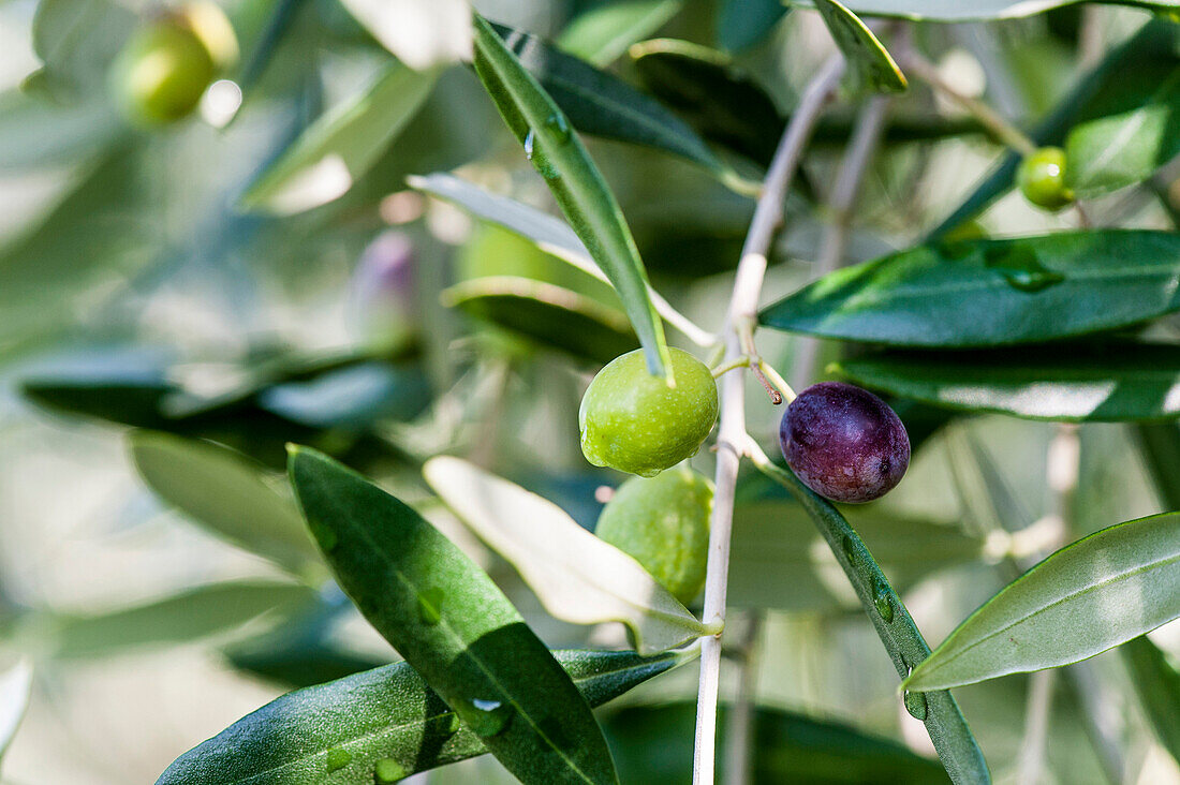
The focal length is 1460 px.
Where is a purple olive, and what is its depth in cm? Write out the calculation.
Pixel: (844, 443)
Opposite edges: (787, 408), (900, 478)
Size in pixels = √((900 − 787)² + (478 − 408)²) = 133 px
Actual size ≈ 1.9 cm
Depth = focal length × actual size / size in pixels = 1460 × 1.9 / 133 = 20.9 cm
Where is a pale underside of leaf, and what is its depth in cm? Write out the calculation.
Pixel: (562, 559)
Opposite edges: (427, 464), (687, 641)
Size in pixels = √((687 − 427)² + (641 − 464)²) = 315 px
Actual size ≈ 4.1 cm
Depth = focal length × actual size / size in pixels = 1460 × 4.1 / 315 = 19.0 cm
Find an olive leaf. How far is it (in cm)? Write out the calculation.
Pixel: (571, 182)
Opposite edges: (475, 19), (670, 376)
Size in pixels = √((670 − 475)² + (376 − 19)²) = 407 px
Actual size ≈ 5.3 cm
Depth = focal length × actual size / size in pixels = 1460 × 5.3 / 407 = 19.0 cm
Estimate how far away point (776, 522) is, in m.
0.276
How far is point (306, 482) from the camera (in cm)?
19.4
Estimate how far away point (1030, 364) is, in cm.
23.4
